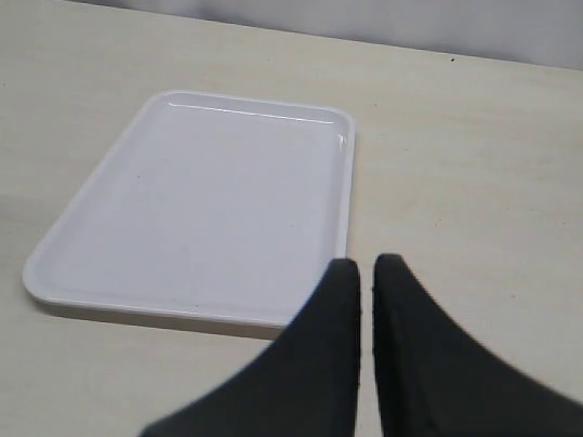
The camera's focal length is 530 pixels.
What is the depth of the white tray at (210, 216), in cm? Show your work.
Actual size ≈ 19.4 cm
Edges: (78, 193), (347, 221)
Size in pixels = sqrt((347 - 78)^2 + (221 - 193)^2) = 270 px
Depth = focal length * actual size / size in pixels = 530 * 19.4 / 270 = 38.1 cm
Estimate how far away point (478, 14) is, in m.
0.62
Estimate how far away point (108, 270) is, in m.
0.34
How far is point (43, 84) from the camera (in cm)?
51.6
